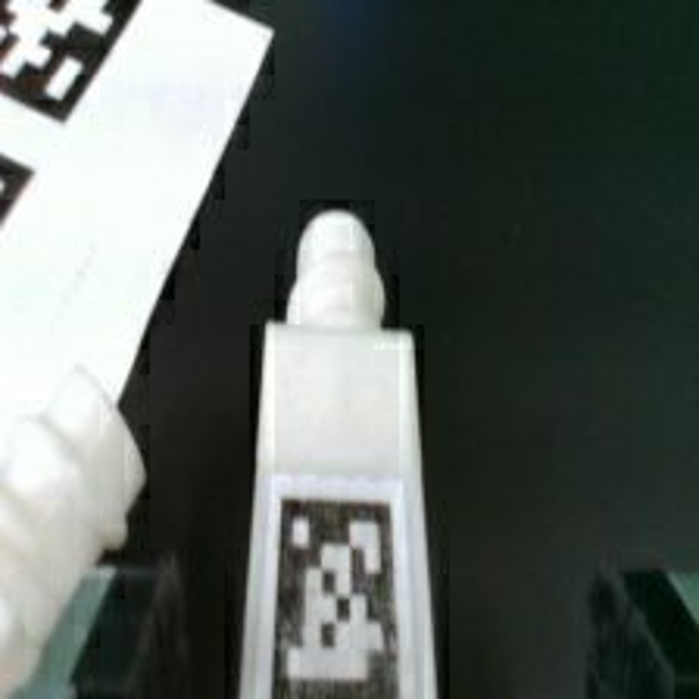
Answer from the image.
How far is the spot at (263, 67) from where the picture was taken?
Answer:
approximately 18.2 cm
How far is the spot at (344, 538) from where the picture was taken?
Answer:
approximately 8.8 cm
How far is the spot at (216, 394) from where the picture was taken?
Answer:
approximately 12.9 cm
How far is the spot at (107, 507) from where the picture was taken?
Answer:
approximately 9.8 cm
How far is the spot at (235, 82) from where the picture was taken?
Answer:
approximately 17.7 cm
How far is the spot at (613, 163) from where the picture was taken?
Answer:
approximately 18.2 cm
